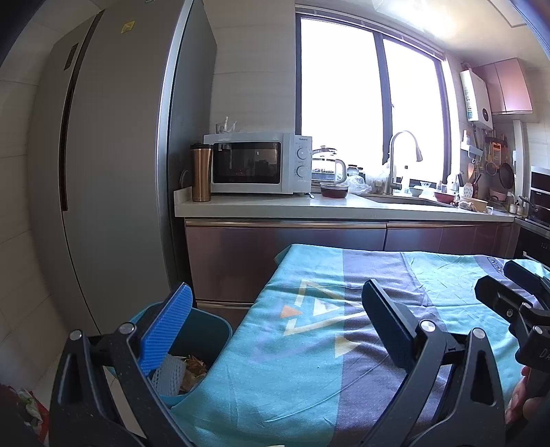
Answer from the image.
Q1. From where the camera is, is the spot at pixel (x=375, y=236) the more distant one compared to the spot at pixel (x=392, y=336)? True or false?
A1. true

Q2. From where the camera is, is the spot at pixel (x=359, y=313) the more distant one compared to the spot at pixel (x=252, y=262)? True or false?
A2. false

Q3. From where the camera is, is the spot at pixel (x=333, y=114) the more distant one compared to the spot at pixel (x=197, y=270)? True or false?
A3. true

Q4. What's the depth of the spot at pixel (x=238, y=70) in this frame (m)?
A4. 1.029 m

